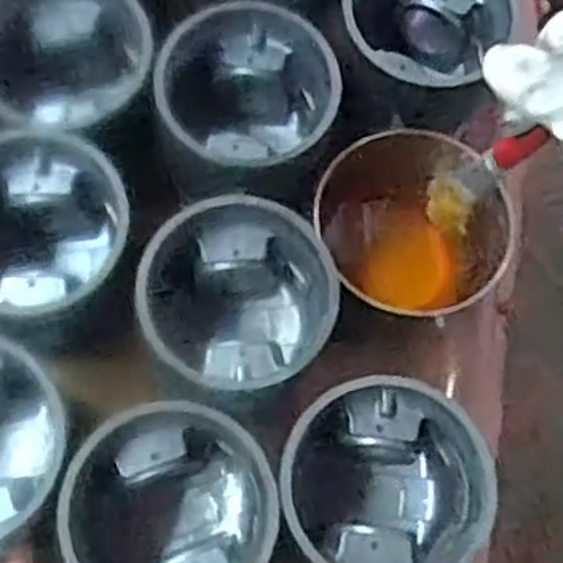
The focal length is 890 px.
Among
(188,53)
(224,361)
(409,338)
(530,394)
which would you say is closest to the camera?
(224,361)

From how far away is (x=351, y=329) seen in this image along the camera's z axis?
51.3 cm

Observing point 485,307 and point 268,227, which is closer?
point 268,227

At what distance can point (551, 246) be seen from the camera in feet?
4.742

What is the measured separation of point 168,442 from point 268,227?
11.3 centimetres

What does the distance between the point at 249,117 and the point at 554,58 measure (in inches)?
8.10

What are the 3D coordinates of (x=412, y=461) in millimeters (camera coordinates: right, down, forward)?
(65, 89, 446)

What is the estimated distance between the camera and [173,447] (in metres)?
0.402

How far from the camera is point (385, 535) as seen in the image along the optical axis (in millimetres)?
399

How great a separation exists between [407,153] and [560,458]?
0.972m

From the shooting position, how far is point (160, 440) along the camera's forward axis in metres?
0.401

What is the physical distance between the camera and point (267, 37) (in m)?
0.460

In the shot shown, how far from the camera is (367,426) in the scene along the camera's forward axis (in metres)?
0.405

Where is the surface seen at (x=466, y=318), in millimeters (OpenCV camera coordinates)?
(106, 21, 516)

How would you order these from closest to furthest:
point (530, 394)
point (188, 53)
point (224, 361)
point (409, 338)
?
point (224, 361) → point (188, 53) → point (409, 338) → point (530, 394)

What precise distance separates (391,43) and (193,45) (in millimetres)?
134

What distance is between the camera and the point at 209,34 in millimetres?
458

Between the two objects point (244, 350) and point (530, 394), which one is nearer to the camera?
point (244, 350)

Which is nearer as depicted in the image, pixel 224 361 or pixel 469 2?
pixel 224 361

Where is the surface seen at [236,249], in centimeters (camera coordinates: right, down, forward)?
(-2.2, -1.6, 42.9)

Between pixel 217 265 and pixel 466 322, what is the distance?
16.5cm

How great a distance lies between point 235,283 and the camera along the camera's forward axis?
464 mm

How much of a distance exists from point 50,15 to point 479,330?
0.295 m
